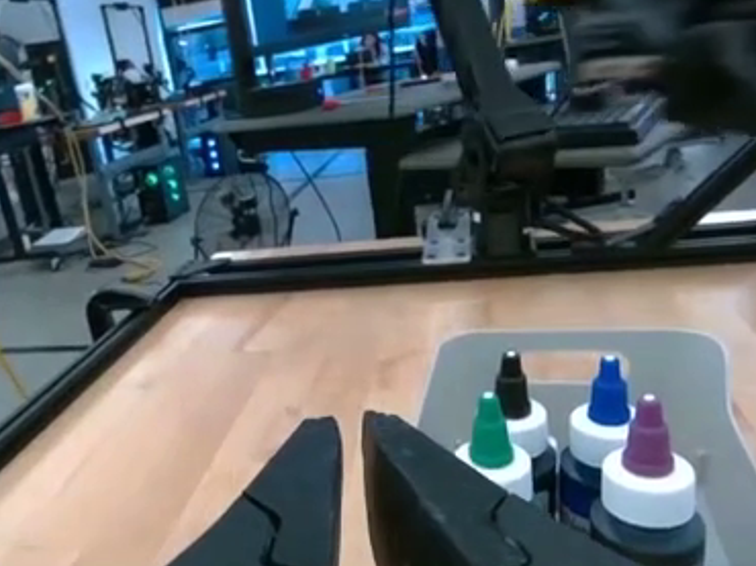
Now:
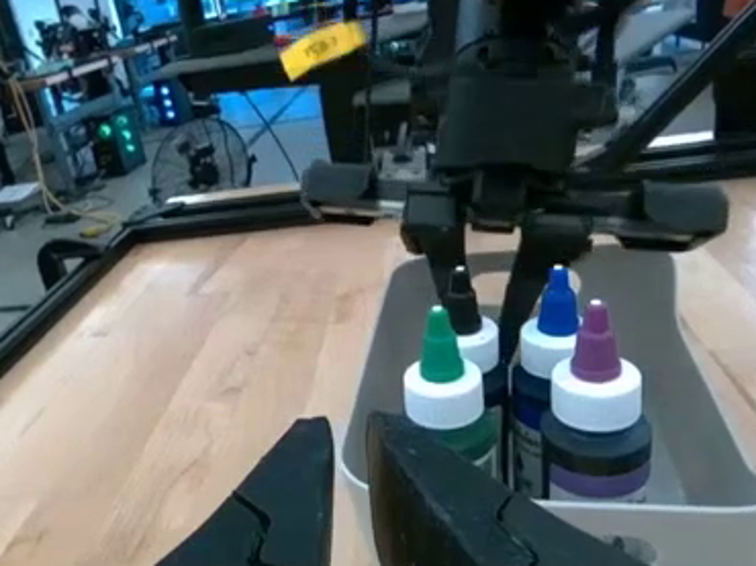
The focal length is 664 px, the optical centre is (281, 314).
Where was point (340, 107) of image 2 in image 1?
[385, 169]
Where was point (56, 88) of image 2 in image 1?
[107, 137]
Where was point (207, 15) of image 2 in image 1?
[257, 73]
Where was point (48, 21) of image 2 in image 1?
[104, 74]
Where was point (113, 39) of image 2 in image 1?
[164, 93]
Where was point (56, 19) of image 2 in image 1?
[112, 72]
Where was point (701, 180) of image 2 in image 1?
[753, 260]
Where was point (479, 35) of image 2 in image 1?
moved
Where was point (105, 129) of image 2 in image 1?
[151, 178]
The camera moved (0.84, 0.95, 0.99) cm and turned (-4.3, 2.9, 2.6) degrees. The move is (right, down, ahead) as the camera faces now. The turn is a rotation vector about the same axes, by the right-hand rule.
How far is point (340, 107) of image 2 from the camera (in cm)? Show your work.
In image 1: (385, 169)
Lens distortion: small
With the camera's turn undone = (385, 169) rotated by (4.3, -2.9, -2.6) degrees = (345, 113)
Shift in y = 113 − 107 = 6 px, too small to triangulate
Depth by eye ≈ 107.7 cm
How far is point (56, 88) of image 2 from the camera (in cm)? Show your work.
In image 1: (107, 137)
Lens distortion: small
With the camera's turn undone = (107, 137) rotated by (4.3, -2.9, -2.6) degrees = (57, 89)
Shift in x = 57 − 56 = 1 px, too small to triangulate
Depth by eye ≈ 408.1 cm
